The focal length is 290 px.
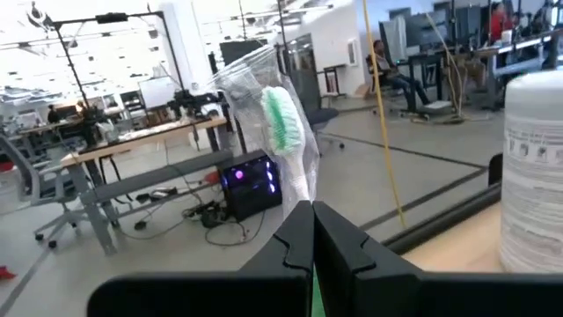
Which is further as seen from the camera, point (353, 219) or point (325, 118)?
point (325, 118)

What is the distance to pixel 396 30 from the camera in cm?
425.3

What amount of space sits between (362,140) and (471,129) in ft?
4.219

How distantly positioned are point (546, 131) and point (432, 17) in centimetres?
473.1

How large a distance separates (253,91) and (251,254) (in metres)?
1.951

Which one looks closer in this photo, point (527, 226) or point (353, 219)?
point (527, 226)

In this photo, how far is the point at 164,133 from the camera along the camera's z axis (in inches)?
88.96

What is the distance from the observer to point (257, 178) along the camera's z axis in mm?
2465

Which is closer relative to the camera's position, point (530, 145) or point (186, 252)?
point (530, 145)

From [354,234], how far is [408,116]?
4877mm

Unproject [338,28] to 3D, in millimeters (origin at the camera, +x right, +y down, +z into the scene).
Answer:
(1025, -2494, 5339)

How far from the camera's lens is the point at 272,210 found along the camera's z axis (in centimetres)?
248.9

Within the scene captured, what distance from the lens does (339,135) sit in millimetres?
4289

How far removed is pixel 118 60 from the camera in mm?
3809

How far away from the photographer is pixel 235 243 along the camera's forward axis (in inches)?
82.90

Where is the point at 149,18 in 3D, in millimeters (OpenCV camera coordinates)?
(-1419, -1509, 2978)

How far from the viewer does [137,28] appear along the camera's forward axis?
12.065 feet
